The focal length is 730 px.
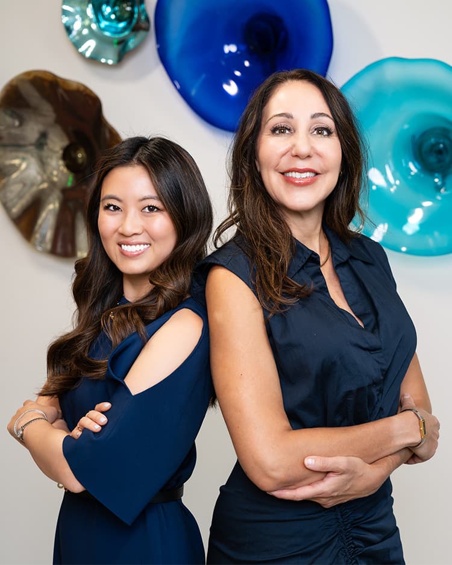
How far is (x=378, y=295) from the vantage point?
189 centimetres

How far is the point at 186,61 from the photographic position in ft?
10.2

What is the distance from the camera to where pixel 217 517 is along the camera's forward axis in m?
1.83

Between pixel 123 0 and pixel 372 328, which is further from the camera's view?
pixel 123 0

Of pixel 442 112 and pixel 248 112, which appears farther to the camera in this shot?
pixel 442 112

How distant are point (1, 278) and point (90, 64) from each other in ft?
3.53

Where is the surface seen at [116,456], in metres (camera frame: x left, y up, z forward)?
(0.24, -0.38, 1.61)

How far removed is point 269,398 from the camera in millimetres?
1616

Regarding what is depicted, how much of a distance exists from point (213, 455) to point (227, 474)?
0.11 meters

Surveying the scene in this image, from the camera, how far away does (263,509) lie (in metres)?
1.72

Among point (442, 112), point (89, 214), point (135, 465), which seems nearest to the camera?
point (135, 465)

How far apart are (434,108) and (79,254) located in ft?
5.41

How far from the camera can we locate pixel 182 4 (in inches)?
121

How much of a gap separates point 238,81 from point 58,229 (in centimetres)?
105

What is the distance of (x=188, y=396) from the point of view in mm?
1687

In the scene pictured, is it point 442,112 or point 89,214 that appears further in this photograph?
point 442,112

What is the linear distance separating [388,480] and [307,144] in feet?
2.86

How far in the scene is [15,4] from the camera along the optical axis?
3361 mm

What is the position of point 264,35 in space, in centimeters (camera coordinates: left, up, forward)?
(-16, 101, 302)

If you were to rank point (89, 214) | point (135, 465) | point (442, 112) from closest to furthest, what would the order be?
1. point (135, 465)
2. point (89, 214)
3. point (442, 112)

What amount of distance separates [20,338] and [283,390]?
2104mm

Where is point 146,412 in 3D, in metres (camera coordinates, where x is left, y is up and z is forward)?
(0.17, -0.29, 1.62)

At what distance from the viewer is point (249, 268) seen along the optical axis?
5.60 ft
